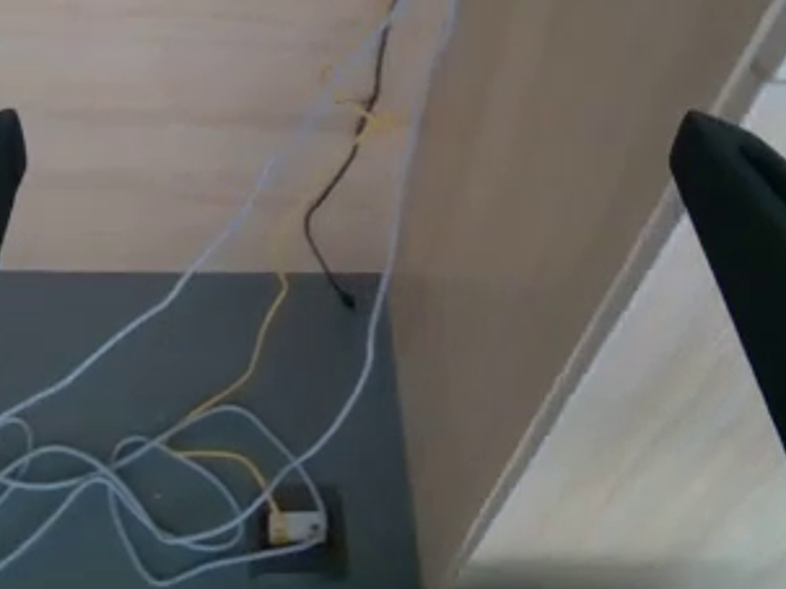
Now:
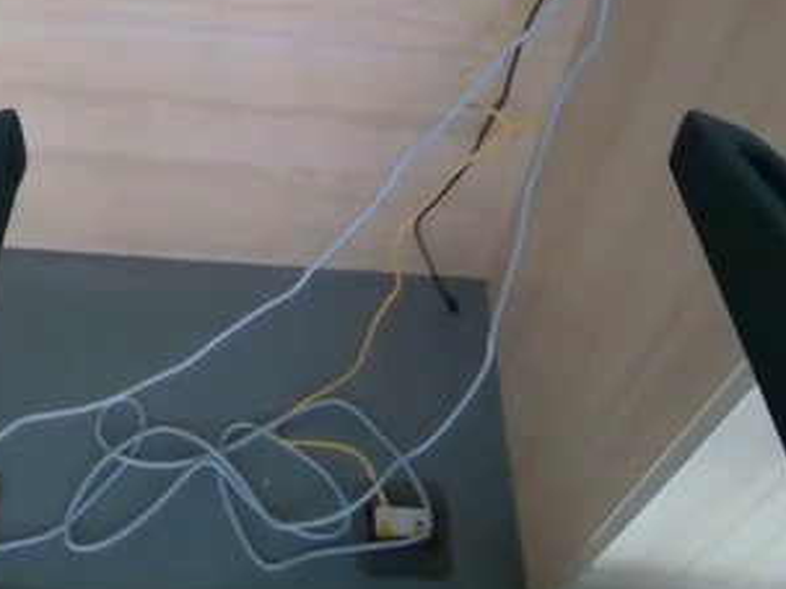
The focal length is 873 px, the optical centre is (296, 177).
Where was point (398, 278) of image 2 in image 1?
[282, 278]
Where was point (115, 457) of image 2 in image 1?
[1, 481]
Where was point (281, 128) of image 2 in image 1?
[155, 134]
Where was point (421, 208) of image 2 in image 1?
[306, 206]
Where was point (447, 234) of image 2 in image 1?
[338, 230]
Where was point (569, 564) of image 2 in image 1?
[454, 555]
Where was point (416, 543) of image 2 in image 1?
[311, 547]
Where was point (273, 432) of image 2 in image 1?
[165, 443]
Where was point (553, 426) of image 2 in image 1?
[436, 421]
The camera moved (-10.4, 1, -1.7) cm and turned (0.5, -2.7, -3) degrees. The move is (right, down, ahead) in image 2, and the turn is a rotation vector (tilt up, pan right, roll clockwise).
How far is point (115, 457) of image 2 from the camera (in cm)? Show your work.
Same point in image 1: (1, 481)
Lens distortion: small
With the camera's turn undone = (1, 481) rotated by (-0.5, 2.7, 3) degrees = (30, 470)
Shift in x = 30 − 115 = -85 px
Pixels from centre = 30 − 296 = -266 px
Depth = (focal length × move right − pixels from centre × move ahead) / shift = (873 × (-10.4) − (-266) × (-1.7)) / (-85) = (-9079.2 − 452.2) / (-85) = -9531.4 / (-85) = 112.1 cm
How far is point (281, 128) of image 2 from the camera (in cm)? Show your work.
Same point in image 1: (155, 134)
Lens distortion: small
With the camera's turn undone = (155, 134) rotated by (-0.5, 2.7, 3) degrees = (199, 136)
Shift in x = 199 − 281 = -82 px
Pixels from centre = 199 − 296 = -97 px
Depth = (focal length × move right − pixels from centre × move ahead) / shift = (873 × (-10.4) − (-97) × (-1.7)) / (-82) = (-9079.2 − 164.9) / (-82) = -9244.1 / (-82) = 112.7 cm
